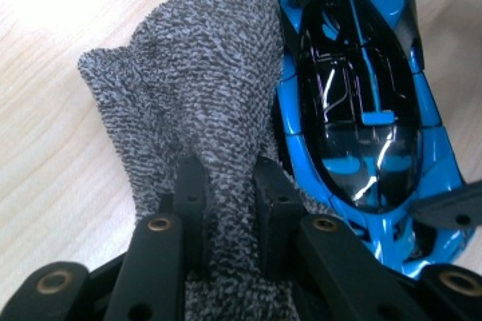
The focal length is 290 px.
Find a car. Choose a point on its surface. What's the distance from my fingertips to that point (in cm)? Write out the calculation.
Where the fingertips would meet: at (223, 179), depth ≈ 11.4 cm
Car: at (368, 159), depth ≈ 10.8 cm
Ahead = object depth - fingertip depth = 10.8 - 11.4 = -0.6 cm
Right of the fingertips ≈ 5.4 cm
Down from the fingertips ≈ -0.8 cm
Straight-line distance = √(ahead² + right² + down²) = √((-0.6)² + 5.4² + (-0.8)²) = 5.5 cm
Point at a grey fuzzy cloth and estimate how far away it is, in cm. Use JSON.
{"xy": [181, 84], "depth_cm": 8.6}
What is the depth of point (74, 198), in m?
0.130
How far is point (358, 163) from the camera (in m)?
0.108
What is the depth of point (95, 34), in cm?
15.3
